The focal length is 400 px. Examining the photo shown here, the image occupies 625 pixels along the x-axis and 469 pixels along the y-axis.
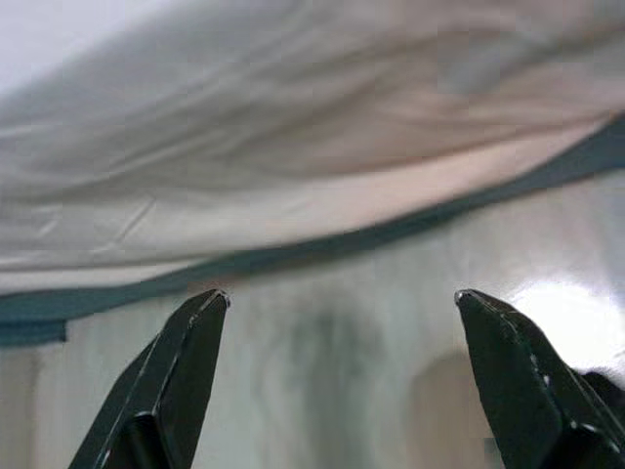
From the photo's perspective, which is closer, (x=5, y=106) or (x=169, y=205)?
(x=5, y=106)

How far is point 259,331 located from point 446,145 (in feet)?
1.269

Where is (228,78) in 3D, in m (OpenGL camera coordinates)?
(-0.038, 0.067, -0.172)

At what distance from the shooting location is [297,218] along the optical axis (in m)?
0.265

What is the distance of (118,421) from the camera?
0.065 meters

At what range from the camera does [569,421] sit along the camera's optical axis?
0.212 feet

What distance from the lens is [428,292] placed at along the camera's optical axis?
47.3cm

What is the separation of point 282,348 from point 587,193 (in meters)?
0.407

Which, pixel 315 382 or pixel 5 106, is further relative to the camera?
pixel 315 382

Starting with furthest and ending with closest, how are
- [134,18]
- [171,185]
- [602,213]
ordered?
1. [602,213]
2. [171,185]
3. [134,18]

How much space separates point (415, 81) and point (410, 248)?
33.2 cm

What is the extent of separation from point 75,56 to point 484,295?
180 mm

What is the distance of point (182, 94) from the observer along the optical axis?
17.9cm

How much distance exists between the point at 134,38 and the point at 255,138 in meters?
0.070

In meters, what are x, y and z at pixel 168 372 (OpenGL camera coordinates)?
(-0.027, -0.026, -0.073)

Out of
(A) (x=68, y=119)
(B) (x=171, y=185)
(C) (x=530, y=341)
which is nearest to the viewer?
(C) (x=530, y=341)

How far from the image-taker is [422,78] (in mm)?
178

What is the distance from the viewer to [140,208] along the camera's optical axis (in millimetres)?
256

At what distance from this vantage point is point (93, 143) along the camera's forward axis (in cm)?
20.4

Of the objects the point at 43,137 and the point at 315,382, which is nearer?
the point at 43,137

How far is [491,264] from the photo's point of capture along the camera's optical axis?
1.506 feet

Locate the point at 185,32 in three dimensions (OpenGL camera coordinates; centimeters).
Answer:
(-5.1, 7.9, -15.5)

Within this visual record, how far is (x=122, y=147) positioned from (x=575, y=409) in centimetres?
21.6
